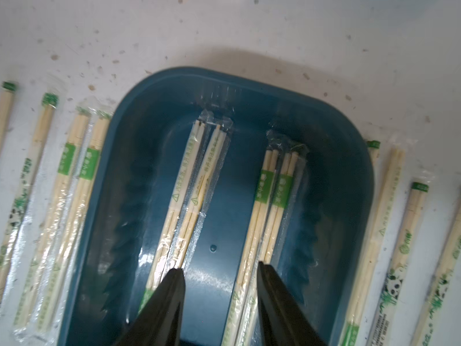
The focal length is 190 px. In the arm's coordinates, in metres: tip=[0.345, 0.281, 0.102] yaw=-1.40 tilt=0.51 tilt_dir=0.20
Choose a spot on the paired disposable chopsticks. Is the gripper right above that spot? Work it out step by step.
Paired disposable chopsticks: at (193, 195)
Spot straight below the gripper: (219, 232)
Gap right in the picture ≈ -0.024 m
Gap up in the picture ≈ 0.033 m
Picture right, in the arm's axes = (cos(yaw), sin(yaw)) = (cos(-1.40), sin(-1.40)) = (0.170, -0.985)
Picture up, in the arm's axes = (-sin(yaw), cos(yaw)) = (0.985, 0.170)
Move = gap right * picture right + gap up * picture up = -0.024 * (0.170, -0.985) + 0.033 * (0.985, 0.170) = (0.028, 0.029) m
New position = tip + move = (0.345, 0.281) + (0.028, 0.029) = (0.373, 0.310) m
Distance to move = sqrt(0.028^2 + 0.029^2) = 0.040 m
Lined up (within 0.02 m)? 0.040 >= 0.02, so no
